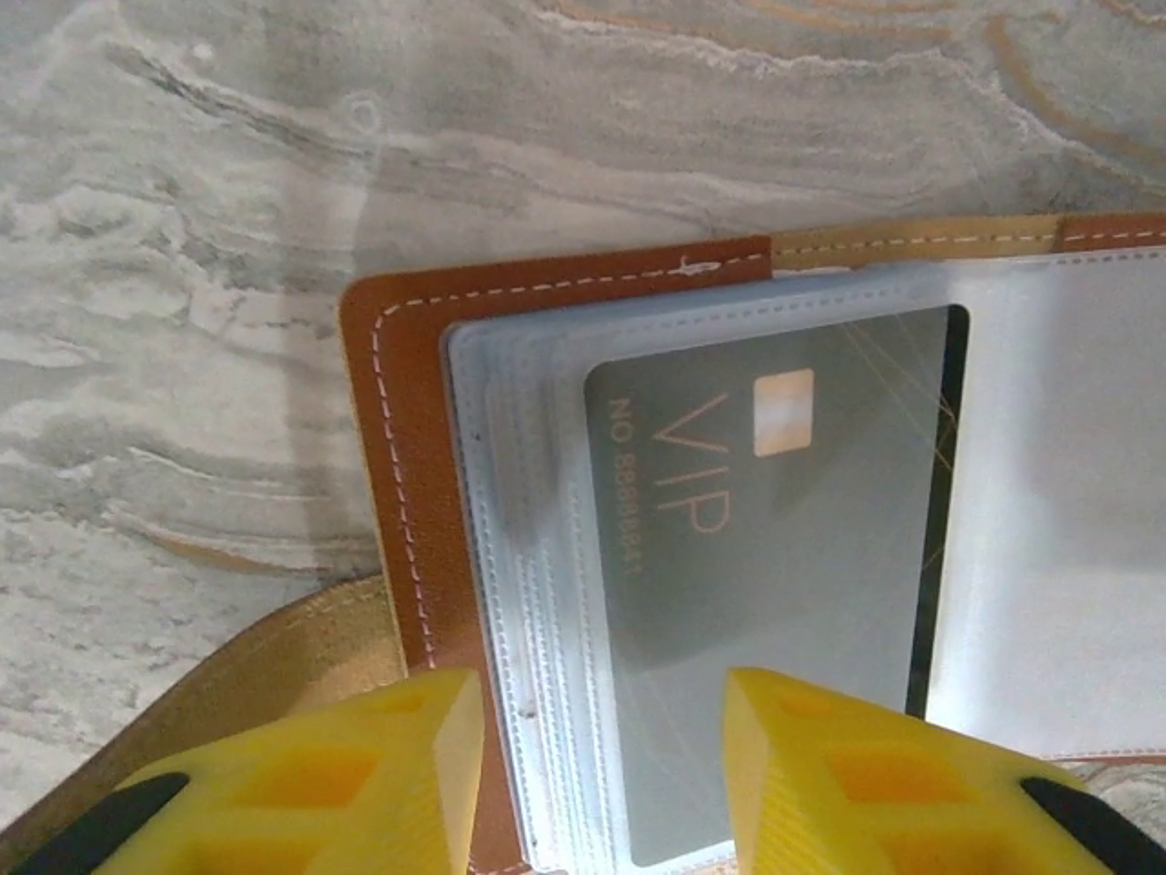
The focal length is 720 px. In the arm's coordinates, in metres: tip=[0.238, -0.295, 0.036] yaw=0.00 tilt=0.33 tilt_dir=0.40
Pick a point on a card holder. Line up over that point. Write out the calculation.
Card holder: at (410, 456)
Going straight down, the gripper lands at: (585, 673)
Gap right in the image ≈ -0.021 m
Gap up in the image ≈ 0.032 m
Image right, in the arm's axes = (cos(yaw), sin(yaw)) = (cos(0.00), sin(0.00)) = (1.000, 0.000)
Image up, in the arm's axes = (-sin(yaw), cos(yaw)) = (0.000, 1.000)
Move = gap right * image right + gap up * image up = -0.021 * (1.000, 0.000) + 0.032 * (0.000, 1.000) = (-0.021, 0.032) m
Goal = tip + move = (0.238, -0.295) + (-0.021, 0.032) = (0.217, -0.263) m
Distance to move = sqrt((-0.021)^2 + 0.032^2) = 0.038 m
Lined up already (within 0.02 m)? 0.038 >= 0.02, so no
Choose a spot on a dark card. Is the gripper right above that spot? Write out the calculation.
Dark card: at (935, 529)
Going straight down, the gripper lands at: (585, 673)
Gap right in the image ≈ 0.053 m
Gap up in the image ≈ 0.016 m
Image right, in the arm's axes = (cos(yaw), sin(yaw)) = (cos(0.00), sin(0.00)) = (1.000, 0.000)
Image up, in the arm's axes = (-sin(yaw), cos(yaw)) = (0.000, 1.000)
Move = gap right * image right + gap up * image up = 0.053 * (1.000, 0.000) + 0.016 * (0.000, 1.000) = (0.053, 0.016) m
Goal = tip + move = (0.238, -0.295) + (0.053, 0.016) = (0.291, -0.279) m
Distance to move = sqrt(0.053^2 + 0.016^2) = 0.055 m
Lined up (within 0.02 m)? 0.055 >= 0.02, so no
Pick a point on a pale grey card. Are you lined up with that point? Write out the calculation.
Pale grey card: at (766, 584)
Going straight down, the gripper lands at: (585, 673)
Gap right in the image ≈ 0.026 m
Gap up in the image ≈ 0.011 m
Image right, in the arm's axes = (cos(yaw), sin(yaw)) = (cos(0.00), sin(0.00)) = (1.000, 0.000)
Image up, in the arm's axes = (-sin(yaw), cos(yaw)) = (0.000, 1.000)
Move = gap right * image right + gap up * image up = 0.026 * (1.000, 0.000) + 0.011 * (0.000, 1.000) = (0.026, 0.011) m
Goal = tip + move = (0.238, -0.295) + (0.026, 0.011) = (0.264, -0.284) m
Distance to move = sqrt(0.026^2 + 0.011^2) = 0.028 m
Lined up (within 0.02 m)? 0.028 >= 0.02, so no
